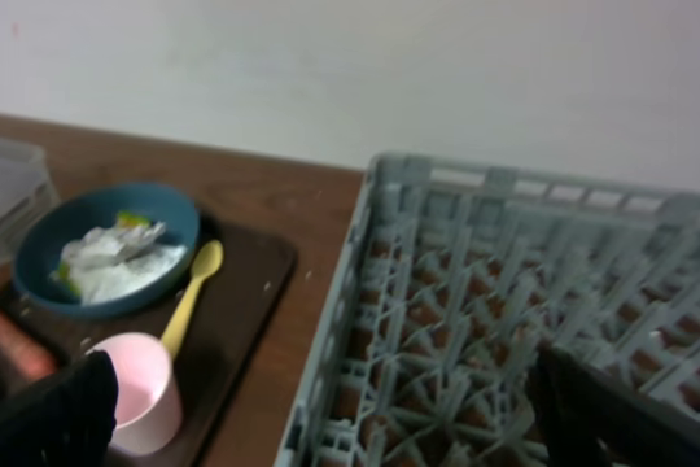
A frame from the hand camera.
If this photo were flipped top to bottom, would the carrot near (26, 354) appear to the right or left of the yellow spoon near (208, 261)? left
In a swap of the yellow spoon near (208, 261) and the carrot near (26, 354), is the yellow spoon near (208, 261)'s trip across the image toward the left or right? left
